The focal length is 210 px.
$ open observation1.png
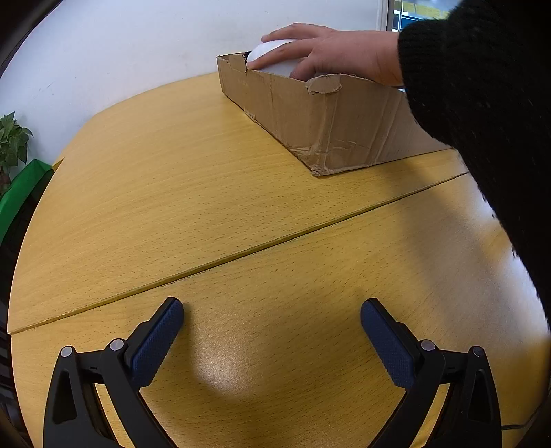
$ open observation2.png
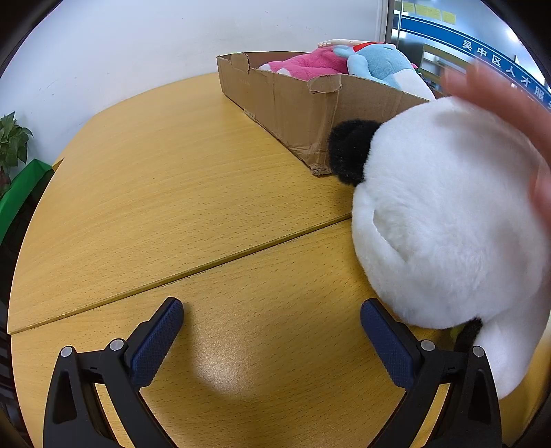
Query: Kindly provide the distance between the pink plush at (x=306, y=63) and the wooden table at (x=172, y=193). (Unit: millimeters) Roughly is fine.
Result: approximately 322 mm
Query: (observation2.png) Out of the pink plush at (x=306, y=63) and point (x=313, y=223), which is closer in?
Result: point (x=313, y=223)
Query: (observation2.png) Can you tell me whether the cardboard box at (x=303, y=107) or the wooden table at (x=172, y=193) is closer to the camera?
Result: the cardboard box
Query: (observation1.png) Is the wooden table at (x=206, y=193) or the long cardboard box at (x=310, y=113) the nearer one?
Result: the long cardboard box
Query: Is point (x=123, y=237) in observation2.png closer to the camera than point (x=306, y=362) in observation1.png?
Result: no
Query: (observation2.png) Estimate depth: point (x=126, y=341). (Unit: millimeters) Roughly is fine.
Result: approximately 63 mm
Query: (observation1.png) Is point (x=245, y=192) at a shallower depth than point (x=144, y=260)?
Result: no
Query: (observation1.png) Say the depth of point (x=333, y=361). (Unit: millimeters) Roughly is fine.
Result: approximately 91 mm
